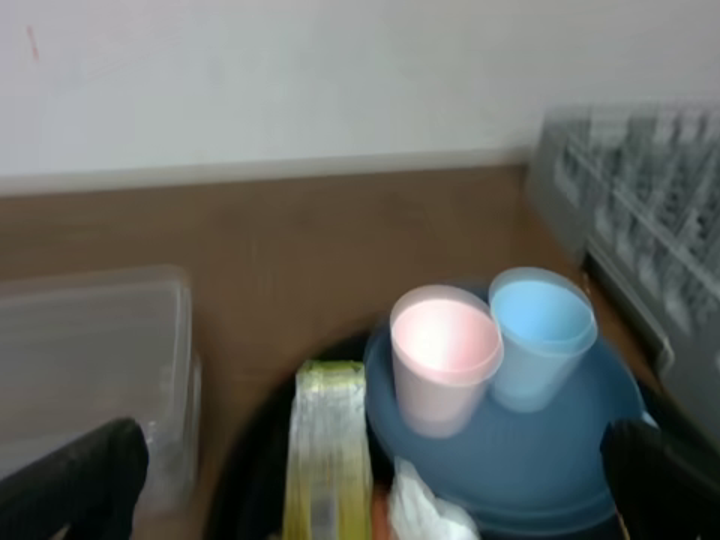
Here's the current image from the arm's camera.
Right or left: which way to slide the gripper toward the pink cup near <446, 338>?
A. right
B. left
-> A
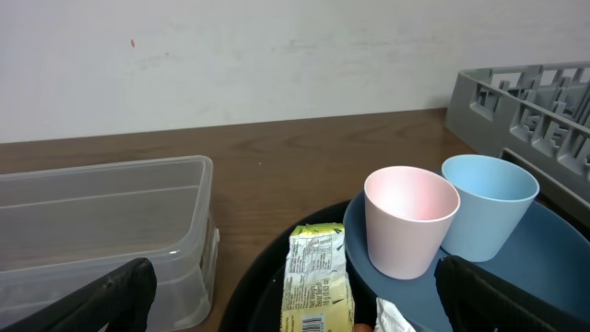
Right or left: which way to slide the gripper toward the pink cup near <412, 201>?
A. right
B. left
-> A
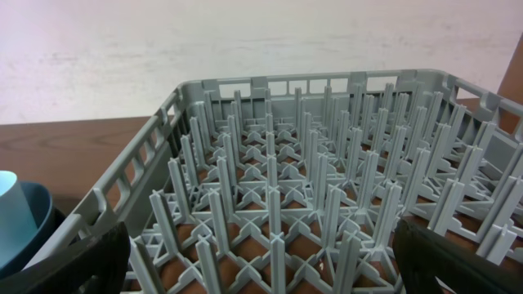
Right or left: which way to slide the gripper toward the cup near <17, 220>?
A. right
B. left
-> B
